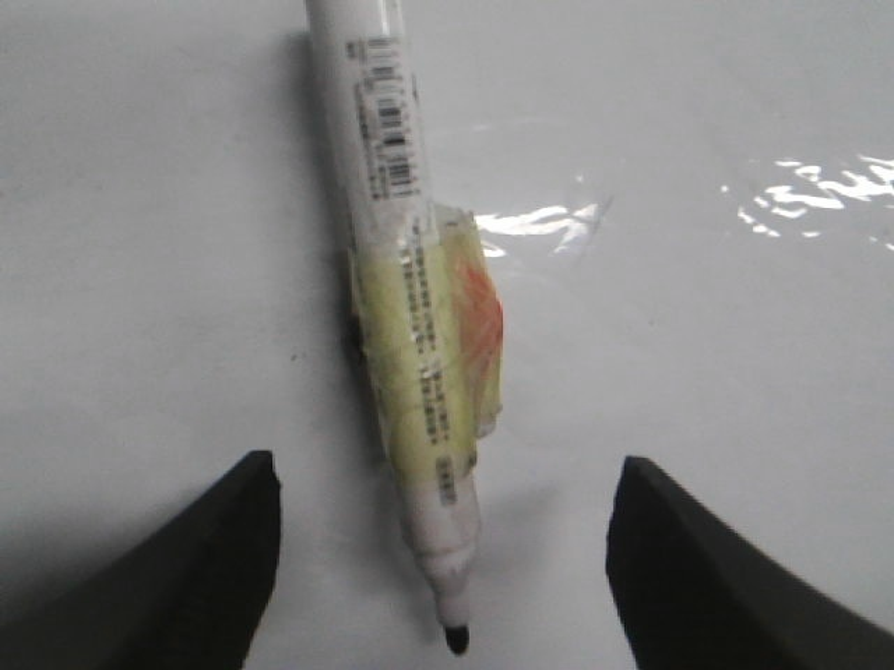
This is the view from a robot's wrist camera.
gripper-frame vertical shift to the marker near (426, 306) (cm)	3.0 up
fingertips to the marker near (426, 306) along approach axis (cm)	1.6
